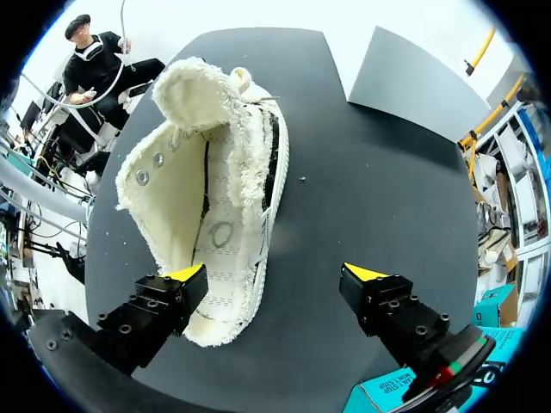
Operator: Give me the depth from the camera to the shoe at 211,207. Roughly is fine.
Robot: It's about 17 cm away.
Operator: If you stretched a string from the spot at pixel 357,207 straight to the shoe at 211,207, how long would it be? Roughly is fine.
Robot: I get 15 cm.
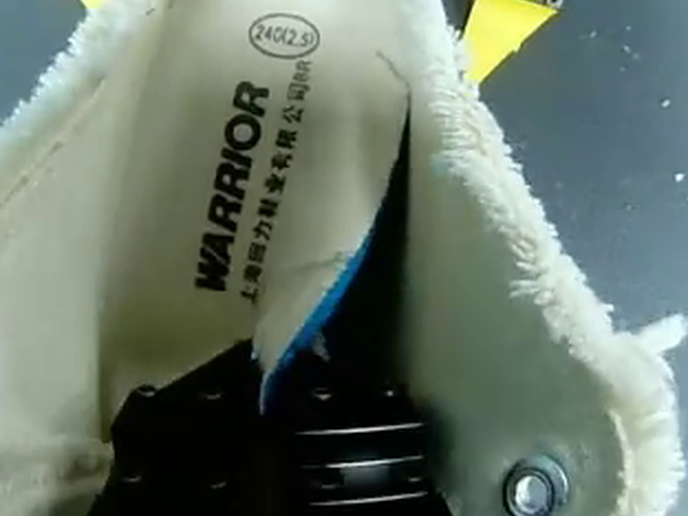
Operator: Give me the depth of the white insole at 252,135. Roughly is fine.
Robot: It's about 9 cm away.
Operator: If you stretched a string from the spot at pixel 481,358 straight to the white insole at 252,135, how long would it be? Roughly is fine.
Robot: I get 6 cm.
